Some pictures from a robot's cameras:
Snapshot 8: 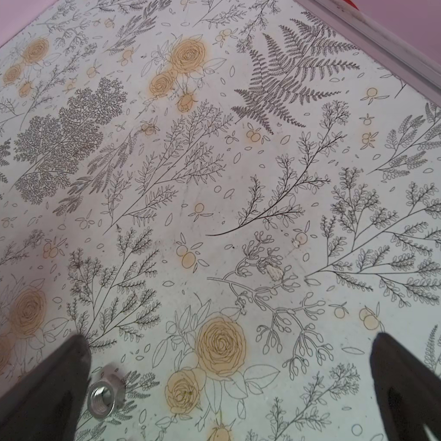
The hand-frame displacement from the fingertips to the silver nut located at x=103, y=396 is 10 cm to the left, 14 cm down and 7 cm forward.
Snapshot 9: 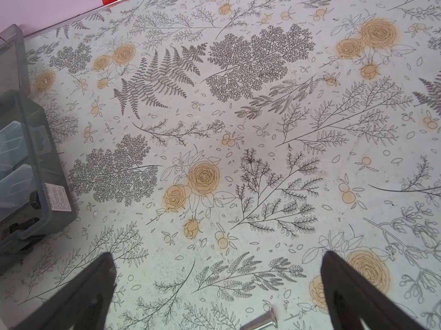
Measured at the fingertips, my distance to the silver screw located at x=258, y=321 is 16 cm.
